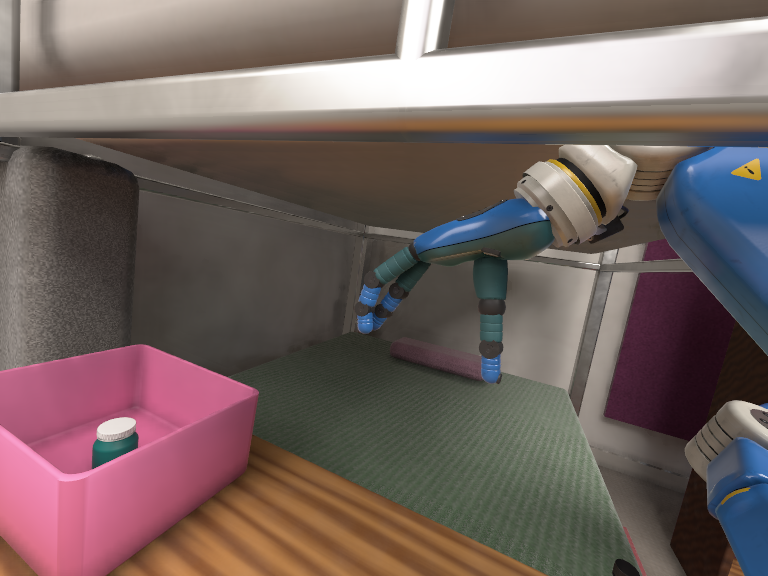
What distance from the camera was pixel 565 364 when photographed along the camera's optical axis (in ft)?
7.119

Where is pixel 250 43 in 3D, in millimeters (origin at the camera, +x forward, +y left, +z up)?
(276, 117, 214)

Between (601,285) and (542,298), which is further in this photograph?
(542,298)

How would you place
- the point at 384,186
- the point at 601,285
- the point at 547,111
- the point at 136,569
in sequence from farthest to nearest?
the point at 601,285 → the point at 384,186 → the point at 136,569 → the point at 547,111

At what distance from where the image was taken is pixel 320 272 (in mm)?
2063

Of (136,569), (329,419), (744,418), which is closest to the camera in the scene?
(744,418)

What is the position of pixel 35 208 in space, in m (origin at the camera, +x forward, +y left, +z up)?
(0.672, 0.742, 0.169)

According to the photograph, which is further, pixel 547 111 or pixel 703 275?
pixel 703 275

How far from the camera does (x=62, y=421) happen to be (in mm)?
603

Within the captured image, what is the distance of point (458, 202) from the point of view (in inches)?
30.67

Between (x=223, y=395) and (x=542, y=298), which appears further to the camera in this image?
(x=542, y=298)

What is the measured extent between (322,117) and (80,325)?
934 mm

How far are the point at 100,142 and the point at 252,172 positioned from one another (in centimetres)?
32.6

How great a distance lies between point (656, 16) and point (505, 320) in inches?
90.06

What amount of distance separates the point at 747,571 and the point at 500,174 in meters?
0.484

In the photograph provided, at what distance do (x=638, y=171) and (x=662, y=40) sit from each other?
0.098 m

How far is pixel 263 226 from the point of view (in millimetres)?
1543

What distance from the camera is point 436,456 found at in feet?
3.228

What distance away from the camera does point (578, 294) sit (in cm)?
211.8

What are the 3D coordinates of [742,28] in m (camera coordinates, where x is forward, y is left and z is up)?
(0.110, -0.125, 0.091)

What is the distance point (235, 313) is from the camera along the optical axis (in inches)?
58.46

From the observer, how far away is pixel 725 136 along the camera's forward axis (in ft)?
0.396

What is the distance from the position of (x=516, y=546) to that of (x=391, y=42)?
943 millimetres
